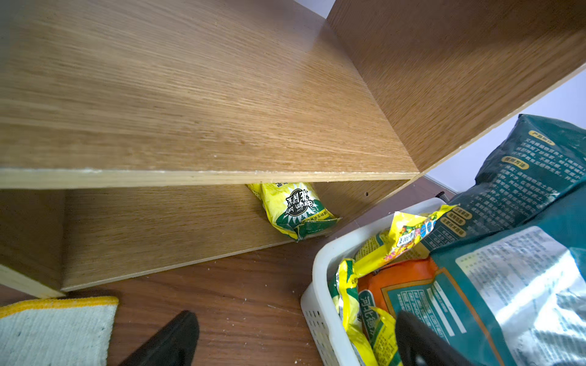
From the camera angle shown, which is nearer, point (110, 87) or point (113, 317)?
point (110, 87)

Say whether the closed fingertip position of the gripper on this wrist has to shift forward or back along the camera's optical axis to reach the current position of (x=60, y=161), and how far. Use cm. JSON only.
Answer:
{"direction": "back", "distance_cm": 2.3}

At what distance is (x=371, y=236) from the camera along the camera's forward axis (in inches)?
9.24

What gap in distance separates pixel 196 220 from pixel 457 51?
0.986 ft

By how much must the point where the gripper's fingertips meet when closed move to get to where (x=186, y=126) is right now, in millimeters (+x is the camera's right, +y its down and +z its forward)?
(-53, -83, 8)

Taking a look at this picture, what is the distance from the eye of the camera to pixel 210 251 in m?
0.231

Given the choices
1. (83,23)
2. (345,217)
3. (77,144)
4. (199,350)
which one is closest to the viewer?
(77,144)

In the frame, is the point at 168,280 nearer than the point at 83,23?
No

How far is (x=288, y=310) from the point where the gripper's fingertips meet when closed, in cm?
18.4

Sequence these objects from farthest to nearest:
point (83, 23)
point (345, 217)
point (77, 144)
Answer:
point (345, 217), point (83, 23), point (77, 144)

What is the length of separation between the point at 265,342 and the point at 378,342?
12.3 centimetres

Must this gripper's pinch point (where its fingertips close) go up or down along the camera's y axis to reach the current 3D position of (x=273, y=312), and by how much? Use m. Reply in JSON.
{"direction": "down", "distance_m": 0.082}

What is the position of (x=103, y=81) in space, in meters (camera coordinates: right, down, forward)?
(-0.086, -0.048, 0.093)

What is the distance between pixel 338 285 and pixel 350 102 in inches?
6.92

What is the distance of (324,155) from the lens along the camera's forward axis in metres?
0.149

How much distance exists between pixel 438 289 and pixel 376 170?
15.0 cm

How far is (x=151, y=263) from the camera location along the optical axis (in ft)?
0.655

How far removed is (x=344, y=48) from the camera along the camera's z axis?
276 mm

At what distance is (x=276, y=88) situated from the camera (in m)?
0.157

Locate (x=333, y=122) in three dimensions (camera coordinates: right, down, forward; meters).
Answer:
(0.035, -0.059, 0.177)

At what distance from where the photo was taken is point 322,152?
149mm

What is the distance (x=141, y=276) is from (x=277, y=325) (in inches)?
6.10

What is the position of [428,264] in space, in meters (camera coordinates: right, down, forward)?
(0.164, 0.079, 0.250)

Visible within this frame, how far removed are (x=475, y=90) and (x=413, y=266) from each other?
0.186 metres

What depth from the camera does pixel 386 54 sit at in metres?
0.231

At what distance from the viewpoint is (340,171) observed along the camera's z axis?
5.92 inches

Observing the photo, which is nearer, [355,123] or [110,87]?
[110,87]
